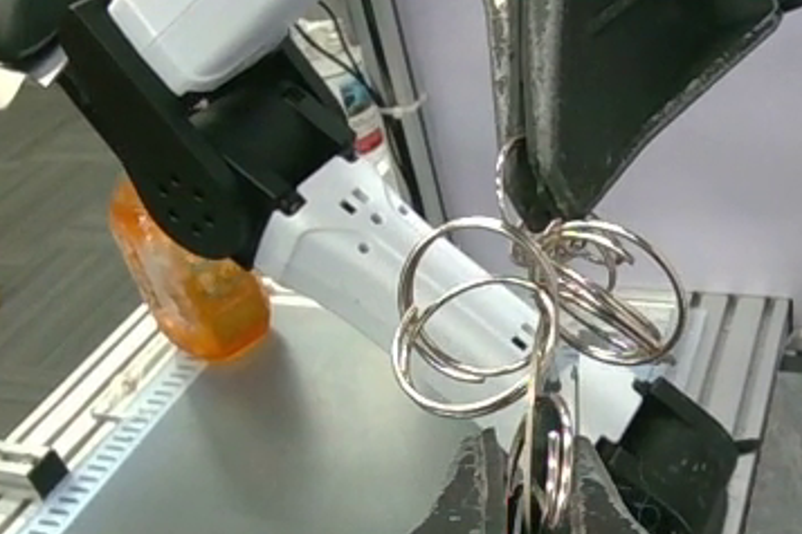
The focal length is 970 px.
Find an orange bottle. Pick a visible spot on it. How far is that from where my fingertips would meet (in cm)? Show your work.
Where the fingertips would meet: pixel (535, 456), depth ≈ 15.0 cm
Orange bottle: pixel (203, 297), depth ≈ 77.6 cm
Ahead = object depth − fingertip depth = 77.6 − 15.0 = 62.6 cm
Right of the fingertips ≈ -27.2 cm
Down from the fingertips ≈ -5.6 cm
Total distance = √(ahead² + right² + down²) = √(62.6² + (-27.2)² + (-5.6)²) = 68.5 cm
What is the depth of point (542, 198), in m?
0.171
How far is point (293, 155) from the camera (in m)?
0.449
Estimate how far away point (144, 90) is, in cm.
40.8
